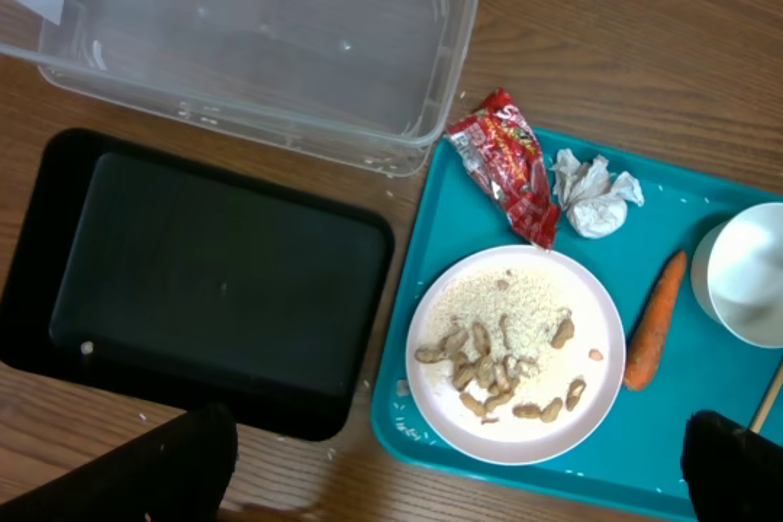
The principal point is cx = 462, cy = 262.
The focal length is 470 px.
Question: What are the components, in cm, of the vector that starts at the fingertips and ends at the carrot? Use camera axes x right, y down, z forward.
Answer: (16.0, 3.3, 30.4)

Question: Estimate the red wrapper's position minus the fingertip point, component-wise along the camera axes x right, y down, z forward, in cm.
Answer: (2.7, -13.5, 28.9)

